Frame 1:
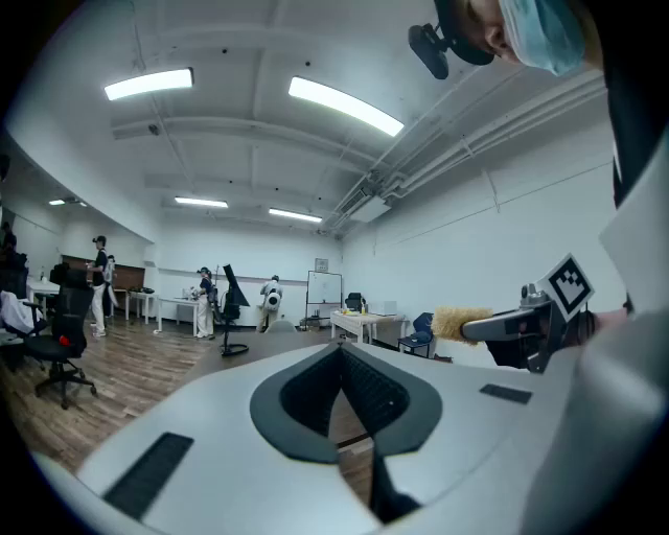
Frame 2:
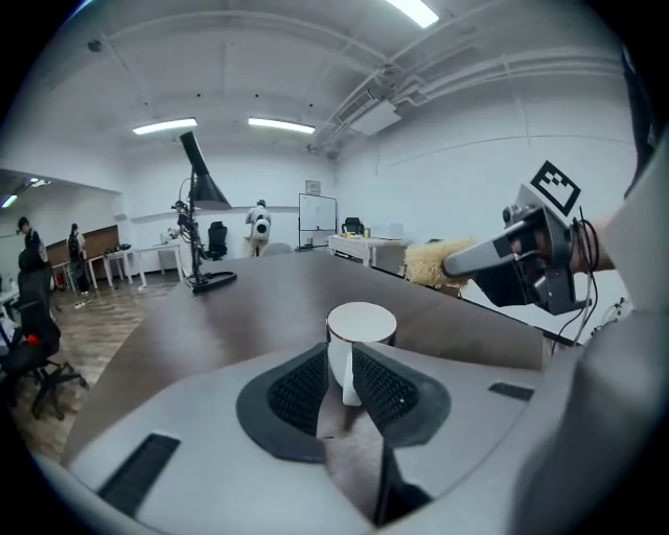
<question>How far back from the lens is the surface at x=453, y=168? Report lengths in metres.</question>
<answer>Around 1.68 m</answer>
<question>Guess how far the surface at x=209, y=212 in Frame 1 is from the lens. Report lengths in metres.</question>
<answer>Around 3.48 m</answer>
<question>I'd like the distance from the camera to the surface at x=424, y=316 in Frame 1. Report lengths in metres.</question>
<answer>Around 2.23 m</answer>
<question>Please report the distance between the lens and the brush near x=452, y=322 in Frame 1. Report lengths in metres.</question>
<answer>Around 0.19 m</answer>
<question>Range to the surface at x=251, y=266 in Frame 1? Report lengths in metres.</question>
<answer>Around 4.21 m</answer>
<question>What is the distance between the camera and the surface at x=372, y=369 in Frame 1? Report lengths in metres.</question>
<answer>Around 0.07 m</answer>
